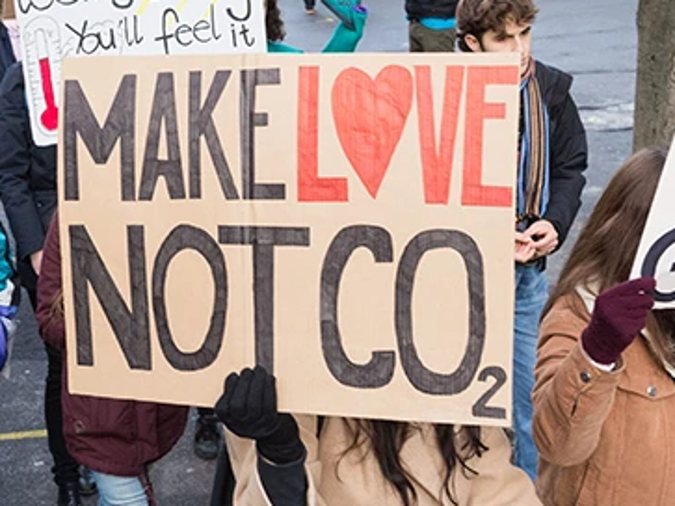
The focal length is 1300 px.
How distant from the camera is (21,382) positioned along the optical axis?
6.63 metres

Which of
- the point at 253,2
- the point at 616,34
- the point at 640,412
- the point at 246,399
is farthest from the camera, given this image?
the point at 616,34

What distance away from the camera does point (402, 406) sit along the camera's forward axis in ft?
8.33

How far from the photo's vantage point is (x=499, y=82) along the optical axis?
2.49m

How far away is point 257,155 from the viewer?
2595mm

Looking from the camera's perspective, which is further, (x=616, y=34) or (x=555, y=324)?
(x=616, y=34)

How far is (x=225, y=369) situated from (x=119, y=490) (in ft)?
4.90

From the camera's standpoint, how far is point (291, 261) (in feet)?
8.48

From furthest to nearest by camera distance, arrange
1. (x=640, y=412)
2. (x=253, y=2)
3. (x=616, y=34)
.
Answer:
(x=616, y=34) > (x=253, y=2) > (x=640, y=412)

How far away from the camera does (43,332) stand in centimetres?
394

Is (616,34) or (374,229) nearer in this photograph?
(374,229)

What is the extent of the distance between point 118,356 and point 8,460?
3.22 m

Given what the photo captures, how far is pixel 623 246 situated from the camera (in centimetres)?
296

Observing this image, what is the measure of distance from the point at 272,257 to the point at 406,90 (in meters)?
0.43

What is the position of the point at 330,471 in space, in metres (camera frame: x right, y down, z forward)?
(-0.02, 0.45, 2.66)

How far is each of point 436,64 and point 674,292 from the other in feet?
2.43

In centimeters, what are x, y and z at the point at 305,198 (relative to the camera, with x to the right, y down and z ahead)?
(-6, -11, 257)

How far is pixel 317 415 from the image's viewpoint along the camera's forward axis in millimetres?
2715

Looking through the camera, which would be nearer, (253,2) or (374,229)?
(374,229)

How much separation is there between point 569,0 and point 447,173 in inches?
741

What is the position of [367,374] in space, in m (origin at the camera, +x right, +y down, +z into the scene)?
(0.06, 0.24, 2.55)

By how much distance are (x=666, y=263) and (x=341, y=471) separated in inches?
31.8

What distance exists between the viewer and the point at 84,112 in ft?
8.88
